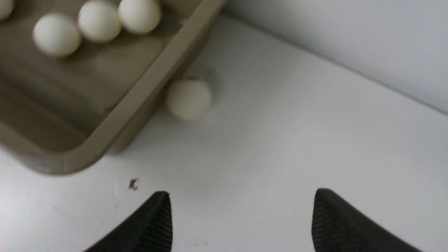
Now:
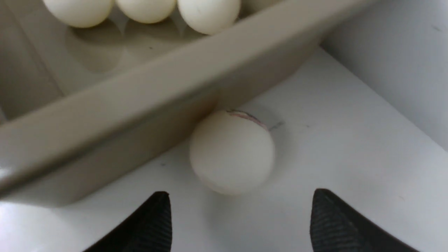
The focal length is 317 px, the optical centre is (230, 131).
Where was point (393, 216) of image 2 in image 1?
[281, 101]
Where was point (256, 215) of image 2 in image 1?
[212, 126]
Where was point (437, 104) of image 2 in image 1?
[296, 26]
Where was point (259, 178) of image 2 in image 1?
[207, 107]
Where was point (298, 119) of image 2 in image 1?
[219, 66]
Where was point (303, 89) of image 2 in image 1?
[218, 45]
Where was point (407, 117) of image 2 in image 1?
[283, 40]
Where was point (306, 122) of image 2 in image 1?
[225, 66]
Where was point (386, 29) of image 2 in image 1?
out of view
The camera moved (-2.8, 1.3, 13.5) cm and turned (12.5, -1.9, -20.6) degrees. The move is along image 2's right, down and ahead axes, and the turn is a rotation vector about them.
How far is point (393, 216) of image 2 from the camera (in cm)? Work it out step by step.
Same point in image 1: (281, 101)
Lens distortion: small
With the camera's turn undone = (281, 101) rotated by (-12.5, 1.9, 20.6) degrees = (287, 191)
Parallax in x = 287 − 393 = -106 px
Pixels from centre = 287 − 230 = 57 px
Depth = (focal length × move right − pixels from centre × move ahead) / parallax = (317 × (-2.8) − 57 × 13.5) / (-106) = (-887.6 − 769.5) / (-106) = -1657.1 / (-106) = 15.6 cm
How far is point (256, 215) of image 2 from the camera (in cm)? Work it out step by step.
Same point in image 1: (212, 126)
Lens distortion: small
With the camera's turn undone = (212, 126) rotated by (-12.5, 1.9, 20.6) degrees = (213, 190)
Parallax in x = 213 − 256 = -43 px
Pixels from centre = 213 − 230 = -17 px
Depth = (focal length × move right − pixels from centre × move ahead) / parallax = (317 × (-2.8) − (-17) × 13.5) / (-43) = (-887.6 − (-229.5)) / (-43) = -658.1 / (-43) = 15.3 cm
